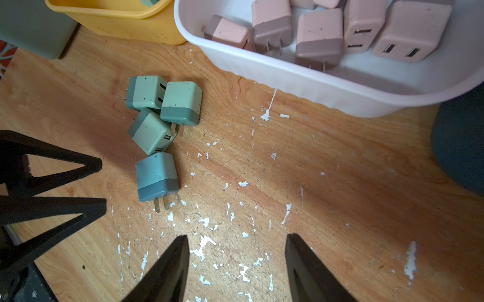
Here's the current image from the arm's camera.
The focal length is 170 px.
1. How far ahead along the tool axis is the white bin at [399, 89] from the TCP? Reply in plain English.
In the pointing direction, the distance still to close between the jaws and the white bin is 10.5 cm.
2. fingers to the yellow box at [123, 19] how far
Reply in plain English.
The Euclidean distance from the gripper fingertips to the yellow box is 26.0 cm.
3. Is the white bin located on the left relative to the gripper in this image? Write 1 for yes and 0 for no.
0
4. How far is the white bin from the tool's pointing line, up or down, in the wrist camera image? Reply in plain English.
In the wrist camera image, the vertical offset of the white bin from the gripper's pointing line is 6.2 cm up.
